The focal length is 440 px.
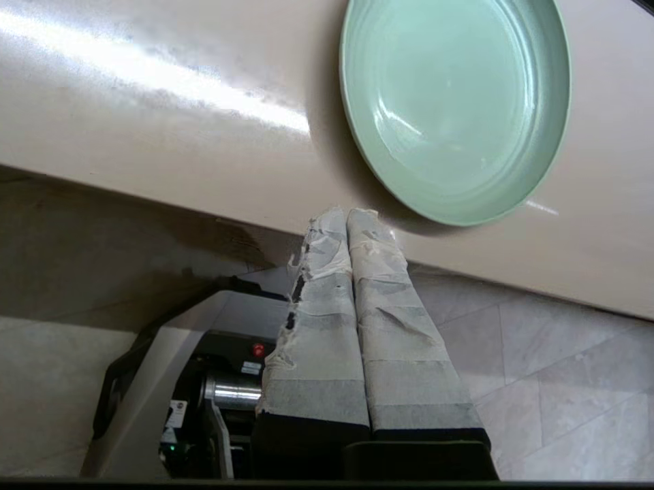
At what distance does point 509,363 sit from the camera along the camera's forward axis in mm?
1516

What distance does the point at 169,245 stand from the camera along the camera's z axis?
3.588ft

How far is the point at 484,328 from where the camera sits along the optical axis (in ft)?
4.779

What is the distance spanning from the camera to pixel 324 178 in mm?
287

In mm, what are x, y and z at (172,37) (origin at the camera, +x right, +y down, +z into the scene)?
(-84, -113, 237)

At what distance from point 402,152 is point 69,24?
0.207 metres

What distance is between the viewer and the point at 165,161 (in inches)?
9.51

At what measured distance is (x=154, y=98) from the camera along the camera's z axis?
236 mm

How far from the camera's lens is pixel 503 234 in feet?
1.201

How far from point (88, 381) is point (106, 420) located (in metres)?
0.227

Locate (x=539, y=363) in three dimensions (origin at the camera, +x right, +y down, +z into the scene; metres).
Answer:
(0.750, 0.421, 1.581)

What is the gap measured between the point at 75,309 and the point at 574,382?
170.0cm

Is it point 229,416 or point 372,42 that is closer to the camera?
point 372,42

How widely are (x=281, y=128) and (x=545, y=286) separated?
27.5 centimetres

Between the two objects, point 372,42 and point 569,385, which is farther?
point 569,385

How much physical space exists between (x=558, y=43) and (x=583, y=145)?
0.105 m

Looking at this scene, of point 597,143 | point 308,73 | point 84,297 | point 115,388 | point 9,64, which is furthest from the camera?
point 84,297

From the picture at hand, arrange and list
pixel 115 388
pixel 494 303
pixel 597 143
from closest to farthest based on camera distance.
pixel 597 143 → pixel 115 388 → pixel 494 303

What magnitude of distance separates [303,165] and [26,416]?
3.531ft

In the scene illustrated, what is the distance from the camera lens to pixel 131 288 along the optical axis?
106.4 cm

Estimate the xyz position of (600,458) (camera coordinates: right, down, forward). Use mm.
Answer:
(1114, 871, 1818)

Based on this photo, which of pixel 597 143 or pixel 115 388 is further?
pixel 115 388

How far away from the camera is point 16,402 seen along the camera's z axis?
97.1cm
